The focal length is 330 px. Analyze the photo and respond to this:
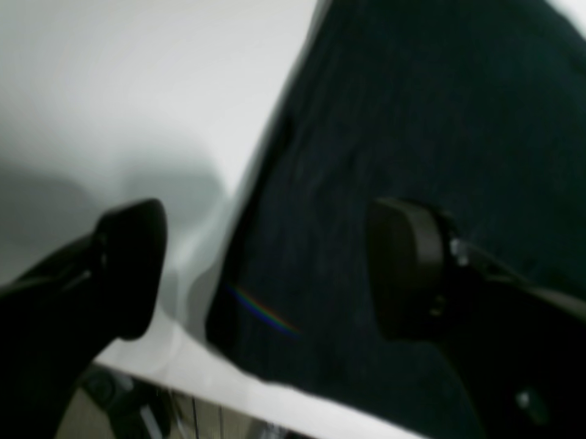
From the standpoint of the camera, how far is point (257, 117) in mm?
186

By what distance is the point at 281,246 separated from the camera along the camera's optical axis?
7.10 inches

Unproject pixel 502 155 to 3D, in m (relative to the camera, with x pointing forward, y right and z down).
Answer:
(0.234, 0.141, -0.043)

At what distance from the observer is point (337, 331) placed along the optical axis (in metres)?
0.180

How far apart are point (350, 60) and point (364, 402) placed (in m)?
0.196

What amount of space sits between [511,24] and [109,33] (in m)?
0.267

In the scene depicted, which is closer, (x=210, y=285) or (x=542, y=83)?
(x=210, y=285)

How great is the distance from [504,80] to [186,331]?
262mm

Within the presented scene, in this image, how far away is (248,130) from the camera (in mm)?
183

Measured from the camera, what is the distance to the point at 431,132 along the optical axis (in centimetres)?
22.0

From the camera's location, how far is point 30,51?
0.524ft

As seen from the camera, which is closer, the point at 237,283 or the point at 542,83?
the point at 237,283

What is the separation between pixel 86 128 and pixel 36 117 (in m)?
0.024

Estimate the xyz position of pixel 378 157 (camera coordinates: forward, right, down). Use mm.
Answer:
(206, 51, -38)

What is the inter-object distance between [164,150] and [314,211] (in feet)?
0.286

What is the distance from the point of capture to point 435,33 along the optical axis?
0.225 metres

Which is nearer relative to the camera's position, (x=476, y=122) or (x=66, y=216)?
(x=66, y=216)

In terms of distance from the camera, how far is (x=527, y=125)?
241mm

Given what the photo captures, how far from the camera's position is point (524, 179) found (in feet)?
0.772

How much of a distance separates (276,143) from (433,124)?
10.7cm

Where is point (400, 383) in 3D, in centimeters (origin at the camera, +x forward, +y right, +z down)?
(18.4, 5.8, 9.0)
